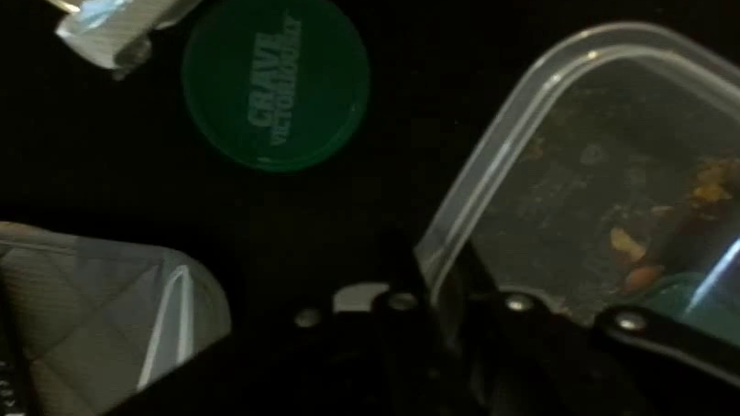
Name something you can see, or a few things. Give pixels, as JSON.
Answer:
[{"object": "box", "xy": [533, 100]}]

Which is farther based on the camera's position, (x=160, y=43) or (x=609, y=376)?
(x=160, y=43)

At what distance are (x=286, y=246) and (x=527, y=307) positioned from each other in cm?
22.7

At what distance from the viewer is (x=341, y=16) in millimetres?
302

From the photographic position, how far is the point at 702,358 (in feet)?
0.390

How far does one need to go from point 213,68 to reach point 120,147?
6.7 cm

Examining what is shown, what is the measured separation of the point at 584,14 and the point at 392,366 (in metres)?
0.245

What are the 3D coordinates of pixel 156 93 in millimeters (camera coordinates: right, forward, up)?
(-104, 320, 56)

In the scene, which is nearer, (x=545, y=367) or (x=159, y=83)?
(x=545, y=367)

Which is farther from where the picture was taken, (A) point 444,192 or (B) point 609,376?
(A) point 444,192

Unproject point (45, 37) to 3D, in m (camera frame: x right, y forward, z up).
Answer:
(-0.156, 0.310, 0.082)

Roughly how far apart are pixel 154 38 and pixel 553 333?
9.86 inches

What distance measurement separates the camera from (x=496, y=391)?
0.464 feet

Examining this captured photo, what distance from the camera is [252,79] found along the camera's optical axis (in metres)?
0.313

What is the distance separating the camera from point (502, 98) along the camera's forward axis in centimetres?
32.0

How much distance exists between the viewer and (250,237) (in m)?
0.349

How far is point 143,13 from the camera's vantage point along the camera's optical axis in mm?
225

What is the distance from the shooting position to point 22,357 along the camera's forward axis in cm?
34.9
